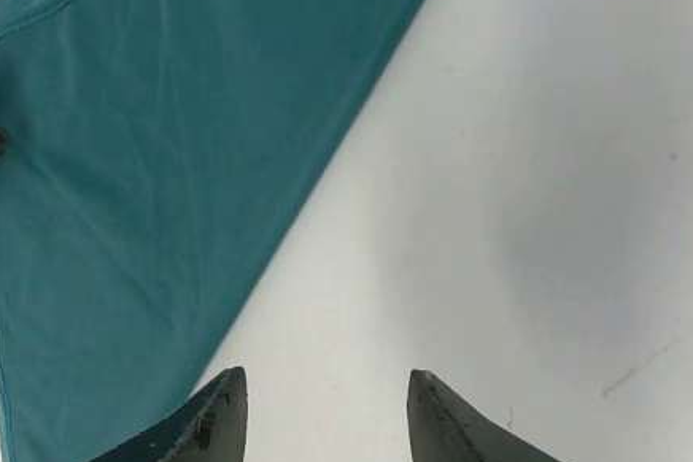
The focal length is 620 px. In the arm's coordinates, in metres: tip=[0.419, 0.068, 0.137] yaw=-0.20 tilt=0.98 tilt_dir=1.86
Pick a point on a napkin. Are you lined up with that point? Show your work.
Napkin: pixel (135, 146)
Where the gripper would land if lowered straight down: (501, 333)
Gap right in the image ~ -0.213 m
Gap up in the image ~ 0.097 m
Image right, in the arm's axes = (cos(yaw), sin(yaw)) = (cos(-0.20), sin(-0.20)) = (0.980, -0.199)
Image up, in the arm's axes = (-sin(yaw), cos(yaw)) = (0.199, 0.980)
Move = gap right * image right + gap up * image up = -0.213 * (0.980, -0.199) + 0.097 * (0.199, 0.980) = (-0.189, 0.137) m
Target = tip + move = (0.419, 0.068) + (-0.189, 0.137) = (0.230, 0.205) m
Distance to move = sqrt((-0.189)**2 + 0.137**2) = 0.233 m
Lined up (within 0.02 m)? 0.233 >= 0.02, so no
